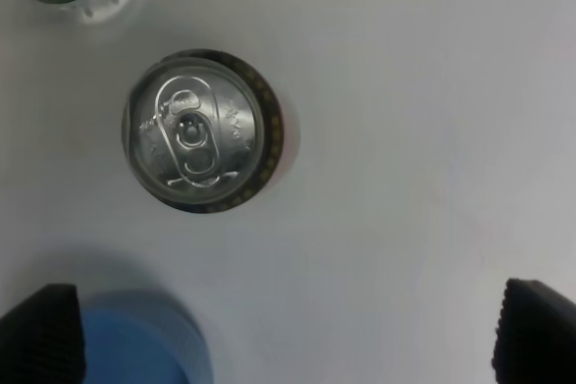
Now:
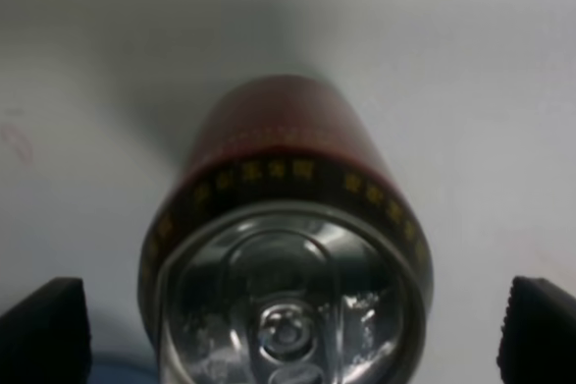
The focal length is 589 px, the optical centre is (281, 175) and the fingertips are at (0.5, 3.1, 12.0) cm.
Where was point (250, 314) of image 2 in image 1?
[171, 121]
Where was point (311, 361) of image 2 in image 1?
[205, 147]
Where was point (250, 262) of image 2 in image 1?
[171, 94]
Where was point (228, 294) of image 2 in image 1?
[160, 111]
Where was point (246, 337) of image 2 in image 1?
[170, 133]
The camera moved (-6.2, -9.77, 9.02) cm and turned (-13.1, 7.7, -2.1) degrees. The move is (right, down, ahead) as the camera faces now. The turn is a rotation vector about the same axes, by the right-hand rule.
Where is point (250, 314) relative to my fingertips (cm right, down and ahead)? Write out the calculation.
Match in image 1: (171, 121)
Lens distortion: small
Corrected for the turn = (171, 121) rotated by (13.1, -7.7, 2.1) degrees = (83, -31)
Shift in y = -31 - 314 = -345 px
Pixels from centre = -31 - 175 = -206 px
Depth = (focal length × move down - pixels from centre × move ahead) / shift = (589 × (-9.77) - (-206) × 9.02) / (-345) = (-5754.53 - (-1858.12)) / (-345) = -3896.41 / (-345) = 11.3 cm
Right of the camera = (x - centre x) × depth / focal length = (250 - 281) × 11.3 / 589 = -0.6 cm
Down from the camera = (y - centre y) × depth / focal length = (314 - 175) × 11.3 / 589 = 2.7 cm
Offset = (right, down, depth) - fingertips = (-0.6, 2.7, 11.3) - (0.5, 3.1, 12.0) = (-1.1, -0.4, -0.7) cm
Between the fingers? yes
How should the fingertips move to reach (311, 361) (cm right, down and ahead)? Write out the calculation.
Match in image 1: (205, 147)
Lens distortion: small
Corrected for the turn = (205, 147) rotated by (13.1, -7.7, 2.1) degrees = (121, 1)
Shift in y = 1 - 361 = -360 px
Pixels from centre = 1 - 175 = -174 px
Depth = (focal length × move down - pixels from centre × move ahead) / shift = (589 × (-9.77) - (-174) × 9.02) / (-360) = (-5754.53 - (-1569.48)) / (-360) = -4185.05 / (-360) = 11.6 cm
Right of the camera = (x - centre x) × depth / focal length = (311 - 281) × 11.6 / 589 = 0.6 cm
Down from the camera = (y - centre y) × depth / focal length = (361 - 175) × 11.6 / 589 = 3.7 cm
Offset = (right, down, depth) - fingertips = (0.6, 3.7, 11.6) - (0.5, 3.1, 12.0) = (0.1, 0.6, -0.4) cm
Between the fingers? yes
